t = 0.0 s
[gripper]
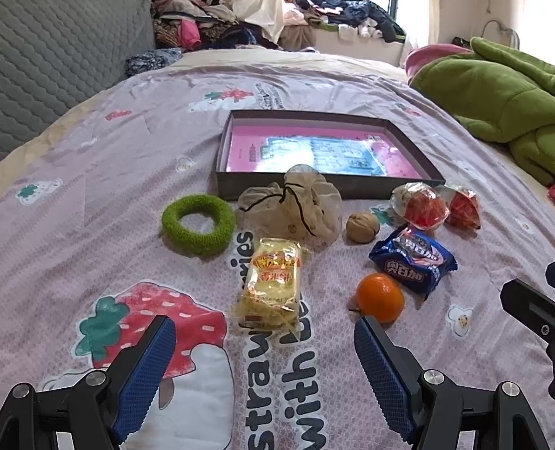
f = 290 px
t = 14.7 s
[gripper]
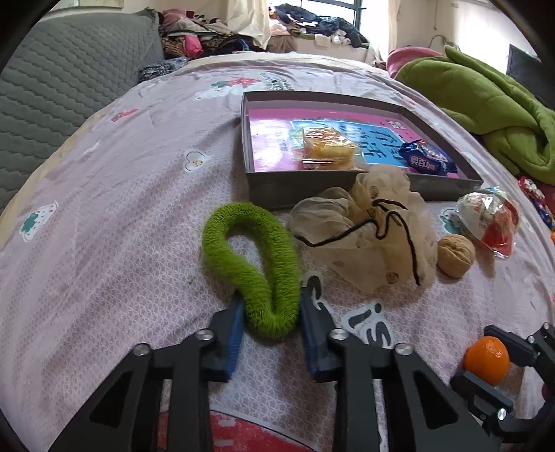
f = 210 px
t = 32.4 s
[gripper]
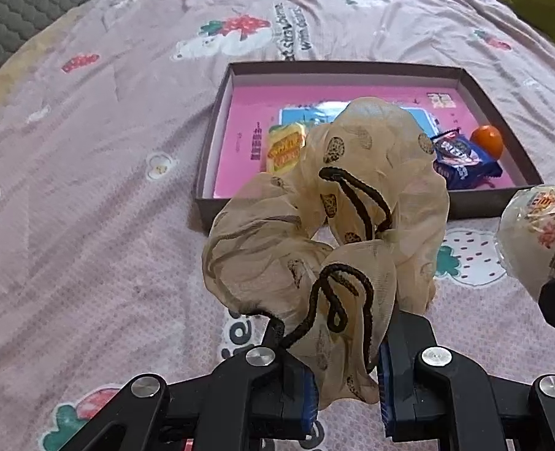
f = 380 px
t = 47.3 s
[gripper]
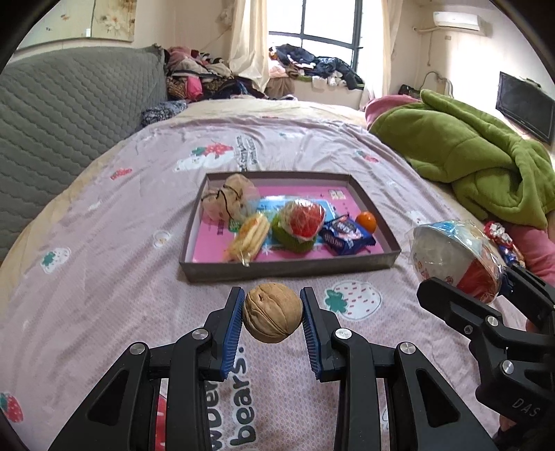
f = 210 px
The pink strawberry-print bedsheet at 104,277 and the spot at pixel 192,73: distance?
183.4 centimetres

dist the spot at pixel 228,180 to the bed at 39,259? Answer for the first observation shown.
22.8 centimetres

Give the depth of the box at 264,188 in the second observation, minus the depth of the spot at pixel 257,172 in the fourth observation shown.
-25.2 centimetres

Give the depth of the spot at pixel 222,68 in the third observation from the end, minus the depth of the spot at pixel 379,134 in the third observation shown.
42.8 centimetres

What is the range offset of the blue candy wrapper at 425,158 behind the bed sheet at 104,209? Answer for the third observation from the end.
3.8 centimetres

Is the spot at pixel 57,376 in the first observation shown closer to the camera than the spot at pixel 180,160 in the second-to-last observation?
Yes

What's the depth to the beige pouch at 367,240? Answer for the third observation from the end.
10.3 centimetres

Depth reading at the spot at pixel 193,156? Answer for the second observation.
19.9 centimetres

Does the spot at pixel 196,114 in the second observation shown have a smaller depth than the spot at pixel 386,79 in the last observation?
Yes

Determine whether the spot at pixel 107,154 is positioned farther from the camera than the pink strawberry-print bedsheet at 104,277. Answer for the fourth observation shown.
Yes

